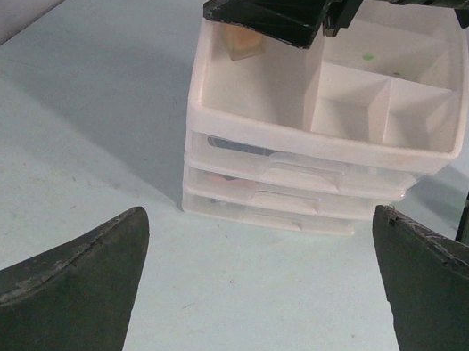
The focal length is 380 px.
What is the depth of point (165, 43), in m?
0.606
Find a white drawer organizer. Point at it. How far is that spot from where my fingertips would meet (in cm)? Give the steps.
Where the fingertips would meet: at (260, 213), depth ≈ 14.9 cm
White drawer organizer: at (324, 124), depth ≈ 34.0 cm
Forward = object depth - fingertip depth = 34.0 - 14.9 = 19.1 cm
Right of the fingertips ≈ 5.5 cm
Down from the fingertips ≈ -5.7 cm
Distance = √(forward² + right² + down²) = √(19.1² + 5.5² + (-5.7)²) = 20.7 cm
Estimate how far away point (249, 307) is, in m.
0.455
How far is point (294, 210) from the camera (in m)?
0.452
